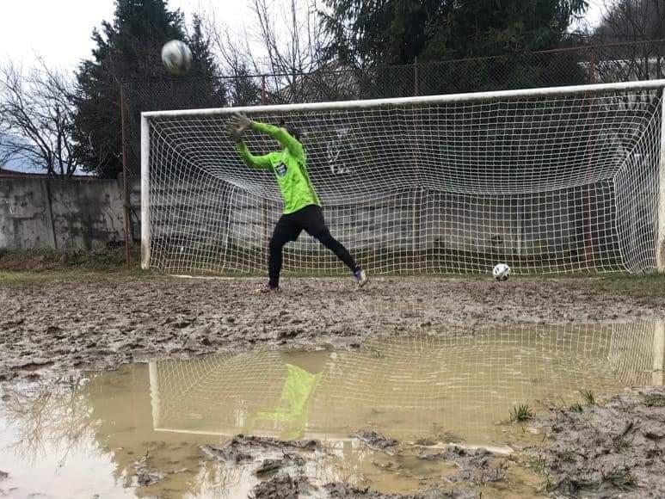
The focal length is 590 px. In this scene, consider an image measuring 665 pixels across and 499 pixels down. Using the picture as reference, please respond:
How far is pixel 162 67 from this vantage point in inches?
640

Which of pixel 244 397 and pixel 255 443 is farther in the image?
pixel 244 397

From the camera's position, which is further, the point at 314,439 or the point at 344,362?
the point at 344,362

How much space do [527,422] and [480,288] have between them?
4775 mm

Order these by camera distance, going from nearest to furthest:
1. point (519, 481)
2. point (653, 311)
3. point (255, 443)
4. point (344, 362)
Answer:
point (519, 481)
point (255, 443)
point (344, 362)
point (653, 311)

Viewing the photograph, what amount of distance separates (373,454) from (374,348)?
178cm

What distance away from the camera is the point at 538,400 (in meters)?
2.77

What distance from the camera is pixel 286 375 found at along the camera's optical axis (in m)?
3.37

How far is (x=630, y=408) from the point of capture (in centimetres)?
254

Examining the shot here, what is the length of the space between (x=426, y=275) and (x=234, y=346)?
5.73 meters

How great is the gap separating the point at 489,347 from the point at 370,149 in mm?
6424

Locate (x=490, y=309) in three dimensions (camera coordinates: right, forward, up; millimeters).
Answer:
(1465, 5408, -553)

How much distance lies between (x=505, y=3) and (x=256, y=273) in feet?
22.1

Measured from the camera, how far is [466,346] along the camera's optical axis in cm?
399

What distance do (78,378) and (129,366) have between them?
1.03 ft

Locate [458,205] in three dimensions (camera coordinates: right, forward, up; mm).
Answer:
(2284, 10663, 805)

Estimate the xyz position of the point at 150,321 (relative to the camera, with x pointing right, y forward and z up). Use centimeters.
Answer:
(-150, 504, -60)

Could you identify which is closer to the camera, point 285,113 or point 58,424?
point 58,424

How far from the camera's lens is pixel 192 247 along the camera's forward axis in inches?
435

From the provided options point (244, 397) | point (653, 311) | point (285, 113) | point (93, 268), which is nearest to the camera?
point (244, 397)

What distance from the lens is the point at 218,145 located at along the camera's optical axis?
10.2 meters

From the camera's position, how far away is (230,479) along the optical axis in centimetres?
206

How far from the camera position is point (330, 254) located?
10884 millimetres
